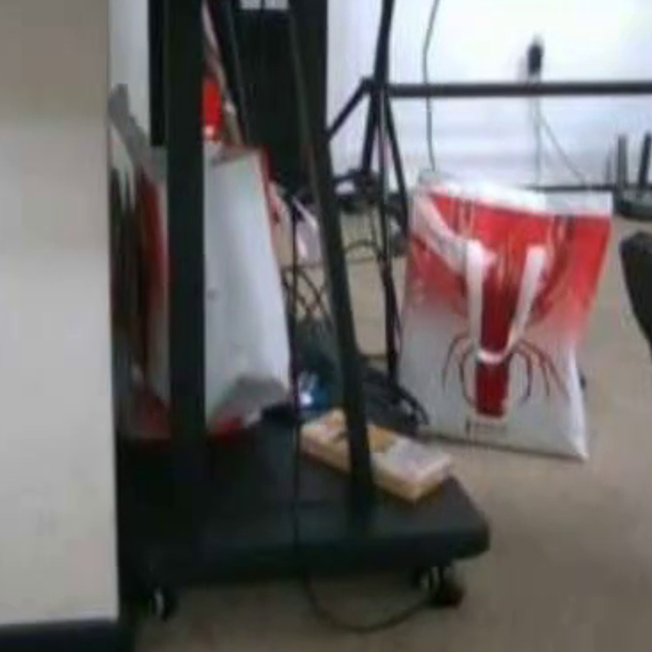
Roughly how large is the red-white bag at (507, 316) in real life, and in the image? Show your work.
Real size ~ 26.3 cm
Edges: (404, 306), (586, 325)
Size in the image = sqrt((586 - 404)**2 + (325 - 306)**2) = 183 px
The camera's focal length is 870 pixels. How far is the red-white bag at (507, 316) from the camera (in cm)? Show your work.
Depth = focal length * real size / size in the image = 870 * 26.3 / 183 = 125.0 cm
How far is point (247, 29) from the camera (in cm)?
280.7
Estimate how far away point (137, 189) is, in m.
1.128
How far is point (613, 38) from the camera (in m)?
3.047
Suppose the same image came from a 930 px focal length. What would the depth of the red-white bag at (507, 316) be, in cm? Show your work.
Depth = focal length * real size / size in the image = 930 * 26.3 / 183 = 133.7 cm
